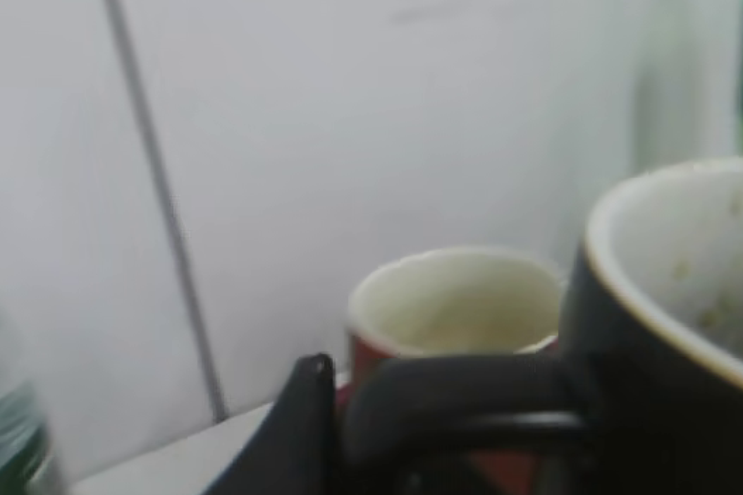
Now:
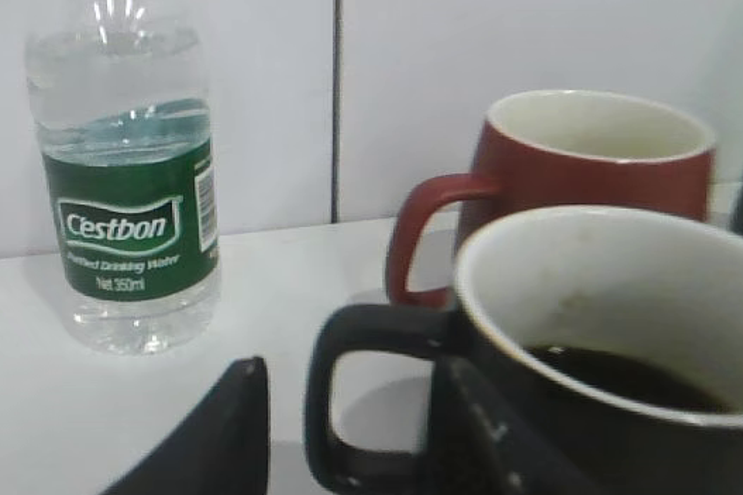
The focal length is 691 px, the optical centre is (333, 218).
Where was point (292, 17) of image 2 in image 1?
[122, 229]
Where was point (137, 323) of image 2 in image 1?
out of view
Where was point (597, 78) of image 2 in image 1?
[455, 202]
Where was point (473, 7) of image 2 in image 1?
[315, 170]
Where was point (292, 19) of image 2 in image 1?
[122, 230]
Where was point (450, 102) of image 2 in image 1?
[315, 264]
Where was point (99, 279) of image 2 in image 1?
out of view
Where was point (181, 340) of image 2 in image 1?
out of view
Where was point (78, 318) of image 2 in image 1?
out of view
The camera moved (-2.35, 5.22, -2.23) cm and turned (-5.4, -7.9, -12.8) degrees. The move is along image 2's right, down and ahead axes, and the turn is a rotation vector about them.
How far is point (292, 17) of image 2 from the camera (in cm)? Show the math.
Same point in image 1: (122, 229)
Lens distortion: small
With the camera's turn undone = (122, 229) rotated by (5.4, 7.9, 12.8) degrees = (231, 129)
Shift in y = 129 - 17 = 112 px
Pixels from centre = 129 - 218 = -89 px
Depth = (focal length × move down - pixels from centre × move ahead) / shift = (691 × 5.22 - (-89) × (-2.23)) / 112 = (3607.02 - 198.47) / 112 = 3408.55 / 112 = 30.4 cm
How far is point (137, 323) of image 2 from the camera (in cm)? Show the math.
Same point in image 1: out of view, so can't triangulate
Depth ≈ 25.2 cm
